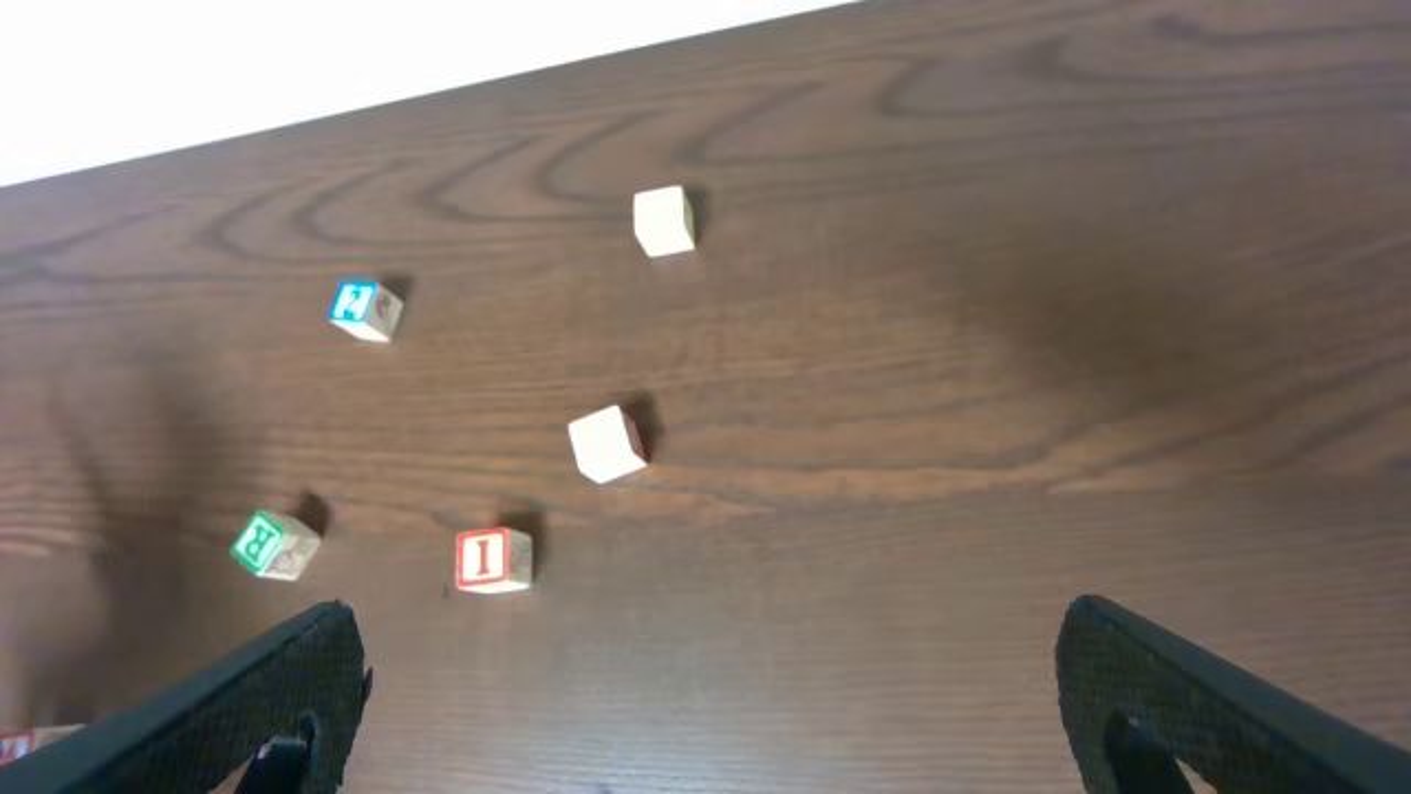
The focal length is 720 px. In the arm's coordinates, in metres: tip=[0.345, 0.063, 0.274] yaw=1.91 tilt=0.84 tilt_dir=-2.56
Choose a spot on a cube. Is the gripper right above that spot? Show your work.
Cube: at (364, 312)
Going straight down, the gripper lands at: (848, 676)
Gap right in the image ~ -0.293 m
Gap up in the image ~ 0.217 m
Image right, in the arm's axes = (cos(yaw), sin(yaw)) = (cos(1.91), sin(1.91)) = (-0.333, 0.943)
Image up, in the arm's axes = (-sin(yaw), cos(yaw)) = (-0.943, -0.333)
Move = gap right * image right + gap up * image up = -0.293 * (-0.333, 0.943) + 0.217 * (-0.943, -0.333) = (-0.107, -0.349) m
Target = tip + move = (0.345, 0.063) + (-0.107, -0.349) = (0.238, -0.286) m
Distance to move = sqrt((-0.107)**2 + (-0.349)**2) = 0.365 m
Lined up (within 0.02 m)? 0.365 >= 0.02, so no
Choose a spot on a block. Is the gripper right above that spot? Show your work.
Block: at (492, 550)
Going straight down, the gripper lands at: (848, 676)
Gap right in the image ~ -0.181 m
Gap up in the image ~ 0.061 m
Image right, in the arm's axes = (cos(yaw), sin(yaw)) = (cos(1.91), sin(1.91)) = (-0.333, 0.943)
Image up, in the arm's axes = (-sin(yaw), cos(yaw)) = (-0.943, -0.333)
Move = gap right * image right + gap up * image up = -0.181 * (-0.333, 0.943) + 0.061 * (-0.943, -0.333) = (0.003, -0.191) m
Target = tip + move = (0.345, 0.063) + (0.003, -0.191) = (0.348, -0.128) m
Distance to move = sqrt(0.003**2 + (-0.191)**2) = 0.191 m
Lined up (within 0.02 m)? 0.191 >= 0.02, so no
